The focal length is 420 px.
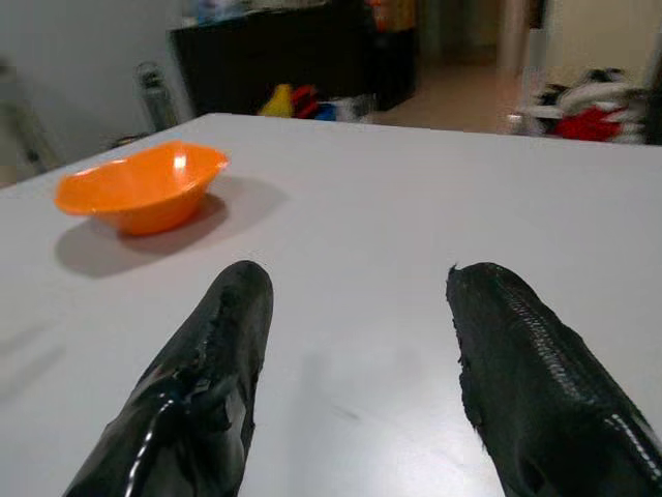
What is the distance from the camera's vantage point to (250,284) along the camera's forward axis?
91 mm

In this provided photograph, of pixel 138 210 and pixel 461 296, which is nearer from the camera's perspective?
pixel 461 296

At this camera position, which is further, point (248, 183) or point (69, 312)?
point (248, 183)

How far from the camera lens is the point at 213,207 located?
469mm

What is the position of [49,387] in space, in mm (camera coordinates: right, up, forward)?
(-180, -91, 267)

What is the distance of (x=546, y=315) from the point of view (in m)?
0.07

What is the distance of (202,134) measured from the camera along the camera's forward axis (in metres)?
0.80

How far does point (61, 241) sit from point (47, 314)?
13.8 cm

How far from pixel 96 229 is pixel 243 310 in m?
0.46

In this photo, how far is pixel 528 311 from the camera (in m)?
0.07

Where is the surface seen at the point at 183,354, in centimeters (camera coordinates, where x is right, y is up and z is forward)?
(-2.2, -1.7, 6.3)

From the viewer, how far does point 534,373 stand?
0.211 feet

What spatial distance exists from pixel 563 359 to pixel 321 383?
7.51 inches

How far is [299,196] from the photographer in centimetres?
46.5

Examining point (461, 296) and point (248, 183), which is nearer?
point (461, 296)

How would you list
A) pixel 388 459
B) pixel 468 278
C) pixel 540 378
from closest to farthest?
pixel 540 378 < pixel 468 278 < pixel 388 459

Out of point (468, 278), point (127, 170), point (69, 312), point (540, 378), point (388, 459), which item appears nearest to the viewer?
point (540, 378)

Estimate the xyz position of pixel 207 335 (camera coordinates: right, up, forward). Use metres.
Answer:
(-0.020, -0.014, 0.066)

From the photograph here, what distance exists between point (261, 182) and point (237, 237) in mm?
126

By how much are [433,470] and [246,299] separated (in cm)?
15.3

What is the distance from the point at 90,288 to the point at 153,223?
0.273ft

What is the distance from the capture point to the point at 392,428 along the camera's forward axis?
0.21m

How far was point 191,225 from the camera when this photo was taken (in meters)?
0.44
